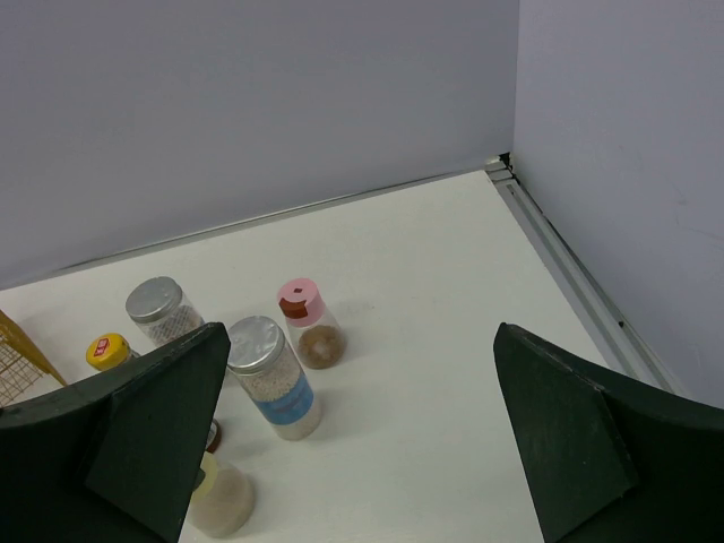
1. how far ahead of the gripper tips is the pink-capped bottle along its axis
roughly 0.196 metres
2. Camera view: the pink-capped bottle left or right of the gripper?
left
